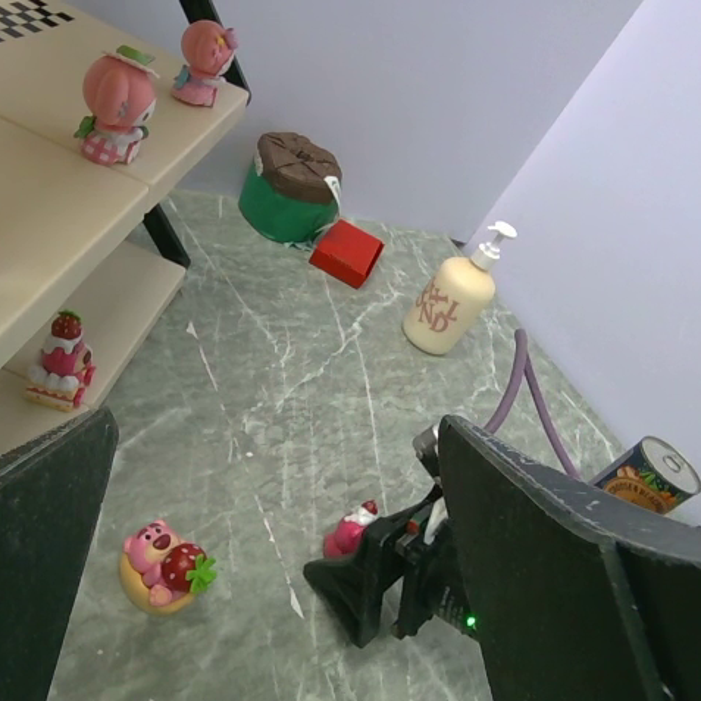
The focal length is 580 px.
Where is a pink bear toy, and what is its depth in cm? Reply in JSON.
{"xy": [207, 44], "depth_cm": 41.5}
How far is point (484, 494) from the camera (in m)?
0.111
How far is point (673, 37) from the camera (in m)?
0.809
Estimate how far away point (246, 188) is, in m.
0.818
